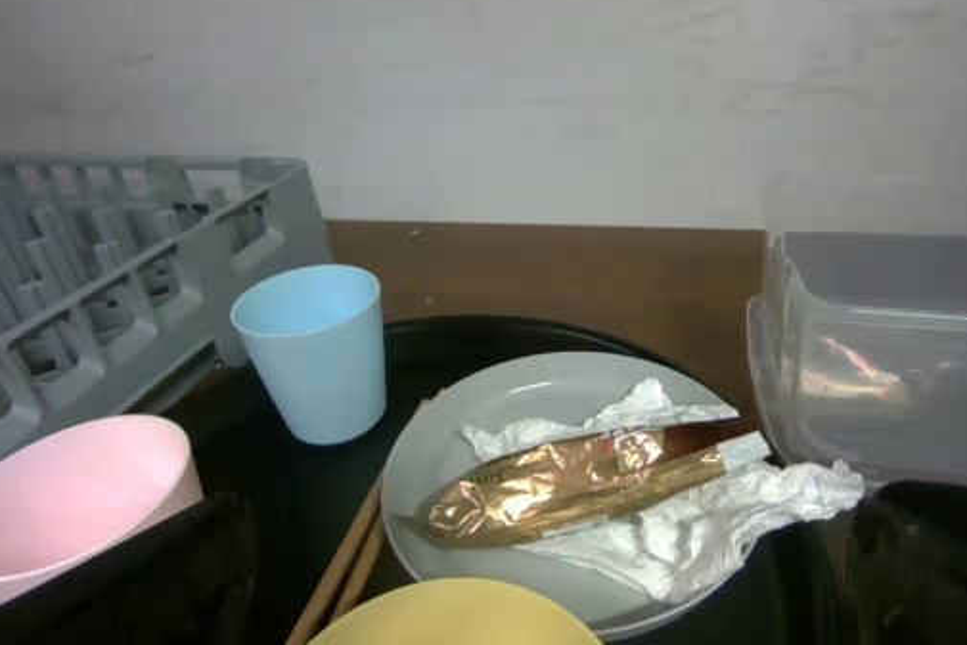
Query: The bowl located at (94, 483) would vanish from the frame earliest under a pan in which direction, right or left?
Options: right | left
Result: right
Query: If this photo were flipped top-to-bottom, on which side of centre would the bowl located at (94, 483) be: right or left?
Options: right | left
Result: left
